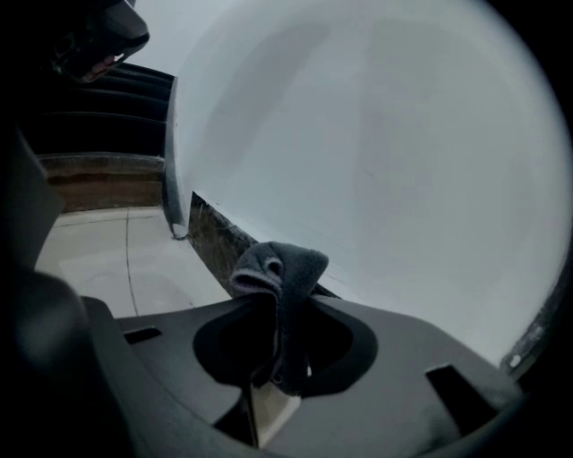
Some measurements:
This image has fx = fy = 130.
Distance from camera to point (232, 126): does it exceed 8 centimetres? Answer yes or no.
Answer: Yes.
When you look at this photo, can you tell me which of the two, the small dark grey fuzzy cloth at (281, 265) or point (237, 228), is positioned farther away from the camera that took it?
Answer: Point (237, 228).
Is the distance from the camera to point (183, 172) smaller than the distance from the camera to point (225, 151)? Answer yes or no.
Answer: No.
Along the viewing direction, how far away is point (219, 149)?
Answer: 20.8 centimetres.
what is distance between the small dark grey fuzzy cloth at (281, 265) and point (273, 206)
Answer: 7.9 centimetres.
